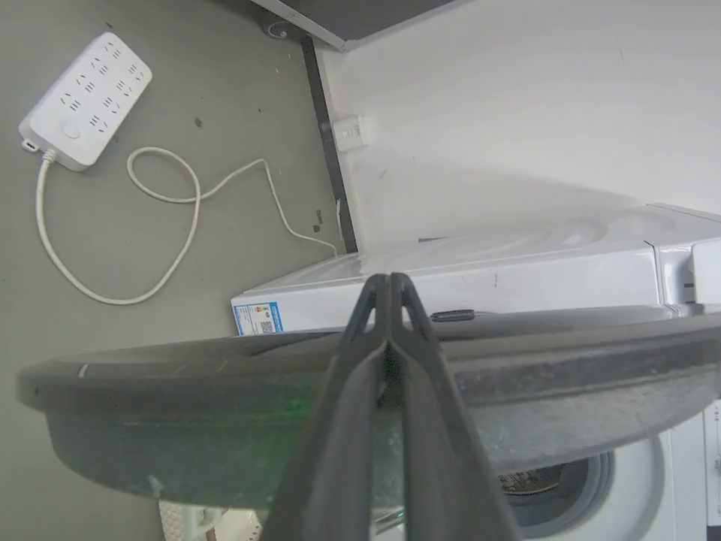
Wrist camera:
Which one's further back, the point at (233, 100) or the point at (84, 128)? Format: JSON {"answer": "point at (233, 100)"}
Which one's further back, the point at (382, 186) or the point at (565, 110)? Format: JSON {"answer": "point at (382, 186)"}
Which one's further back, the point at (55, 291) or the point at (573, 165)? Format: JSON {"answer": "point at (573, 165)"}
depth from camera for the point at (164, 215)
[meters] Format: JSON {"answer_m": 0.698}
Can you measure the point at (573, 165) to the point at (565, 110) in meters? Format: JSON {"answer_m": 0.154}
